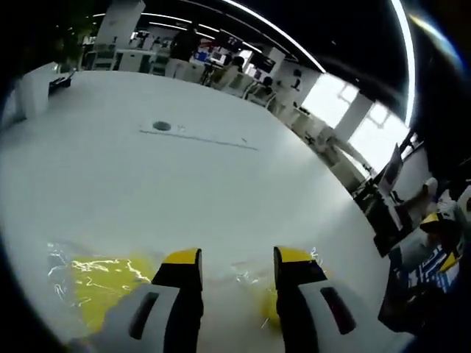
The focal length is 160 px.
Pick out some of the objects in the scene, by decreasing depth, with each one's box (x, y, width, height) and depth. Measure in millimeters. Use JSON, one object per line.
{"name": "white office chair", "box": [246, 85, 31, 23], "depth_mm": 2770}
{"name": "computer monitor", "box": [250, 53, 25, 21], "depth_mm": 2763}
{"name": "computer monitor", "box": [209, 52, 17, 13], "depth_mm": 2521}
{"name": "white office chair", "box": [220, 73, 35, 26], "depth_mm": 2236}
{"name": "white office chair", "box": [150, 49, 20, 27], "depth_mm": 1959}
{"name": "yellow plastic packet", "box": [232, 247, 90, 85], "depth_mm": 158}

